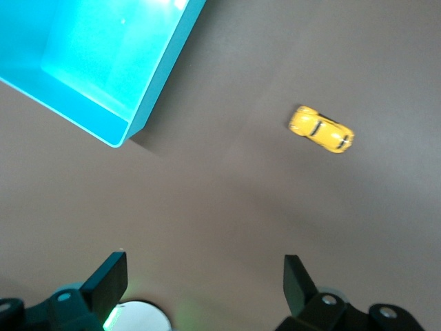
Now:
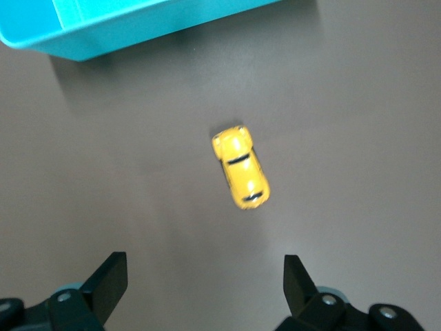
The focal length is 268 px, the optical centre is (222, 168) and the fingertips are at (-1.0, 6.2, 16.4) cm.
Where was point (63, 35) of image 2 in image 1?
[132, 122]
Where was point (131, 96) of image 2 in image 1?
[181, 122]
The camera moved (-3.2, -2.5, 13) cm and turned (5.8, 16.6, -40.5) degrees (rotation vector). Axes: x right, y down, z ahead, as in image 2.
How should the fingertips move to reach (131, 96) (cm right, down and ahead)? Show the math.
Match in image 1: (181, 122)
Lens distortion: small
With the camera's turn undone = (181, 122) rotated by (-5.8, -16.6, 40.5) degrees = (138, 102)
Parallax in x = 138 - 131 = 7 px, too small to triangulate
Estimated depth ≈ 34.1 cm
Right of the camera = (x - centre x) · depth / focal length = (131 - 222) · 34.1 / 268 = -11.6 cm
Down from the camera = (y - centre y) · depth / focal length = (96 - 168) · 34.1 / 268 = -9.2 cm
Offset = (right, down, depth) - fingertips = (-11.6, -9.2, 34.1) - (-1.0, 6.2, 16.4) = (-10.6, -15.4, 17.7) cm
Would closing now pinch that exact spot? no
